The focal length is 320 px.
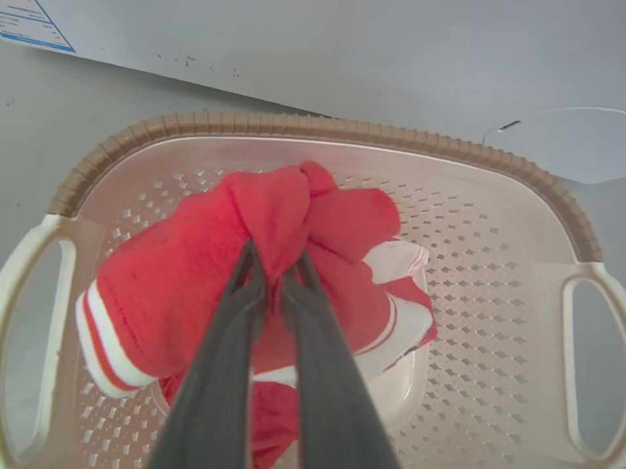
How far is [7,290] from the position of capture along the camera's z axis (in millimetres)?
118

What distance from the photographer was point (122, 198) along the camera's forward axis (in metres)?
0.175

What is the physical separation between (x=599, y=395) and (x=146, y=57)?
56.8 centimetres

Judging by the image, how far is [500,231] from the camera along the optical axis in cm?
23.2

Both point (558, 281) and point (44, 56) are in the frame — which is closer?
point (558, 281)

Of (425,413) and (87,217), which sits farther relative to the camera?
(425,413)

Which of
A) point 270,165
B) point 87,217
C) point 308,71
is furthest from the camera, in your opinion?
point 308,71

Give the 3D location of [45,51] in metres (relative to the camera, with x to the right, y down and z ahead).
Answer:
(-0.268, -0.185, 0.284)

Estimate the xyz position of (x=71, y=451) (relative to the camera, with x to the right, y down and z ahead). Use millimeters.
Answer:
(-124, 113, 151)

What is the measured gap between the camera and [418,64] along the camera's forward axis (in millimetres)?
221

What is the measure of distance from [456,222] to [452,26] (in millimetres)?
132

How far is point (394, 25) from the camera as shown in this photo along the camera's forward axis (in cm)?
19.1

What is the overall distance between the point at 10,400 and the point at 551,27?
0.474 meters

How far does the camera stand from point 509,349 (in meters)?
0.238

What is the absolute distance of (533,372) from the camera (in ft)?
0.724

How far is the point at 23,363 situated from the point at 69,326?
0.589ft

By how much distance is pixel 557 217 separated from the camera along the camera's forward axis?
7.86 inches

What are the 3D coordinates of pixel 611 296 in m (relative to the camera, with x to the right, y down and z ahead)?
(0.161, 0.033, 0.183)

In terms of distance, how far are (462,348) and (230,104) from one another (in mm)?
306

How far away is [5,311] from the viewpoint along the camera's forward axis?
116mm

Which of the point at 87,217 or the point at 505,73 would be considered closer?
the point at 87,217

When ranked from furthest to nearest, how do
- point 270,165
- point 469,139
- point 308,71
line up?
point 469,139 → point 308,71 → point 270,165

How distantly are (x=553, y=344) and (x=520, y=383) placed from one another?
37mm
